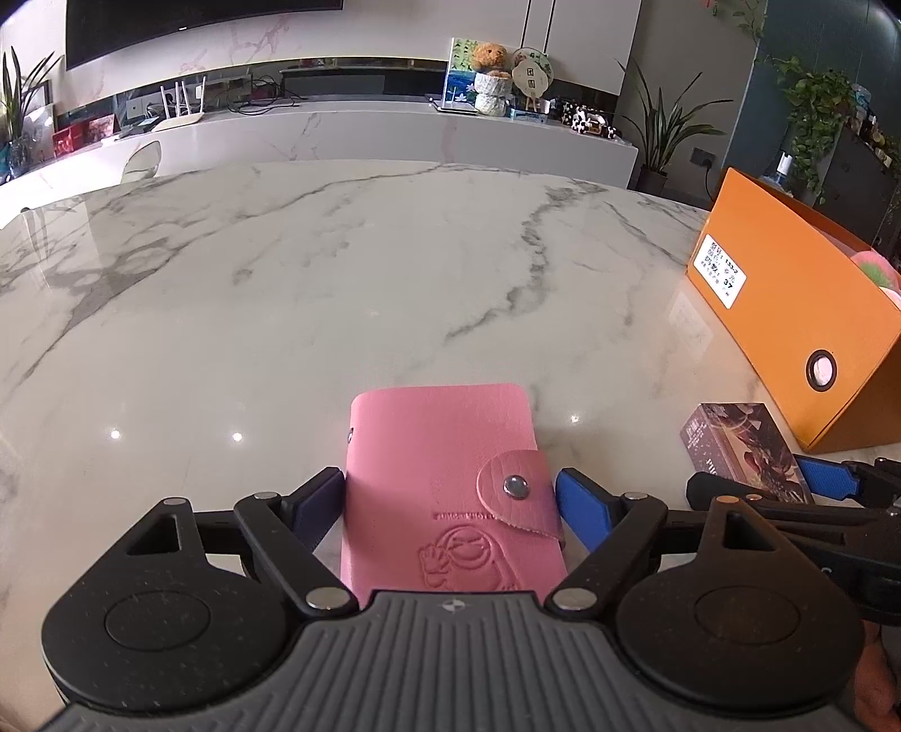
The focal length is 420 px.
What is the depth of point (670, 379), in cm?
23.4
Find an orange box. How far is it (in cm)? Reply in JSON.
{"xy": [780, 283], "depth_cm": 22.5}
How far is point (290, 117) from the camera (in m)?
1.138
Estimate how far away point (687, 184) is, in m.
1.820
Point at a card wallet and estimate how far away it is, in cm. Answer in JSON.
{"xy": [433, 520], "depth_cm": 12.4}
